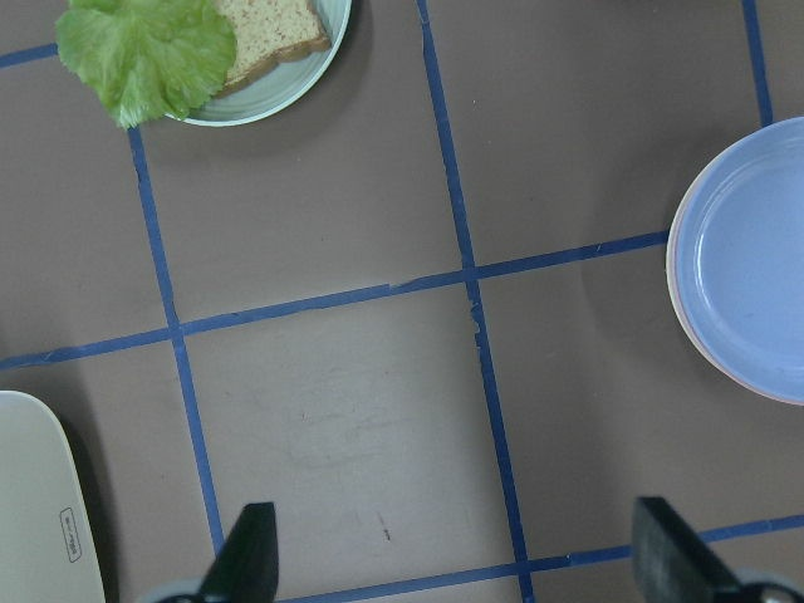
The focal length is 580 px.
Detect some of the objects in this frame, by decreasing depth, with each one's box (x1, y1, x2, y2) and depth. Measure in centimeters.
1. pale green plate: [183, 0, 352, 127]; 45.2 cm
2. blue plastic plate: [667, 118, 804, 405]; 44.0 cm
3. bread slice: [215, 0, 332, 95]; 43.2 cm
4. green lettuce leaf: [57, 0, 236, 128]; 42.4 cm

